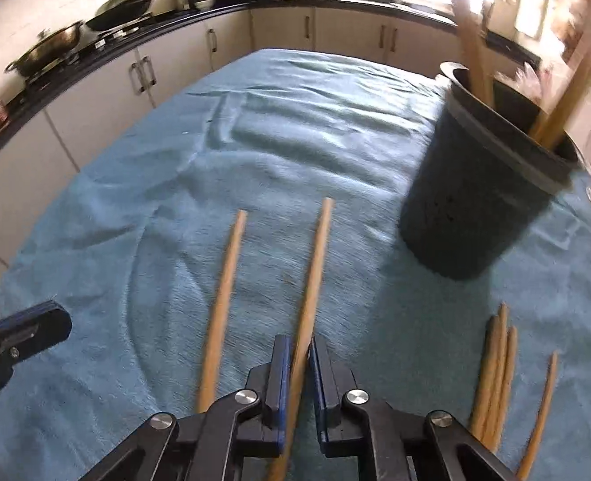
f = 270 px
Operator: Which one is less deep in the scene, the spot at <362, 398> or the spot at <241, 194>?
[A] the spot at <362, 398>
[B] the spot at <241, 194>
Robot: A
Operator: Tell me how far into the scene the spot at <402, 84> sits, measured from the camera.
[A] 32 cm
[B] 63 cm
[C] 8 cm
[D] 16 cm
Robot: A
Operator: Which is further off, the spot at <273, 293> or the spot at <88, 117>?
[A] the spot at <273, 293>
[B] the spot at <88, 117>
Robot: B
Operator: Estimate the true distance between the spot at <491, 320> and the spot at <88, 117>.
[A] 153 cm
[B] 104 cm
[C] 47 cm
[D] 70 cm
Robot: B
